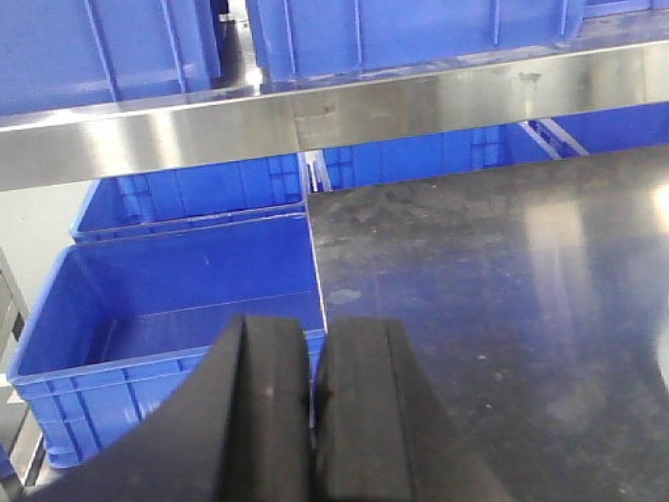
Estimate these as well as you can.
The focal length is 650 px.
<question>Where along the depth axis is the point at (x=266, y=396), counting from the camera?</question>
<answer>9.7 centimetres</answer>
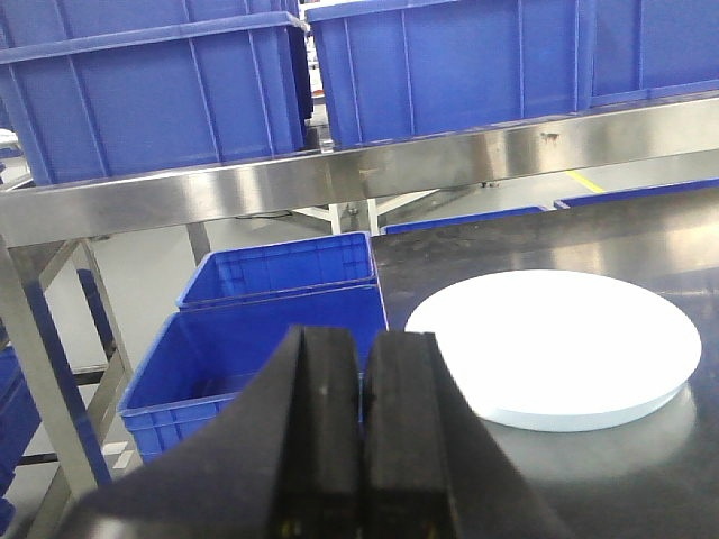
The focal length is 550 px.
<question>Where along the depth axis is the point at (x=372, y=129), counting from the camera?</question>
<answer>67.1 centimetres</answer>
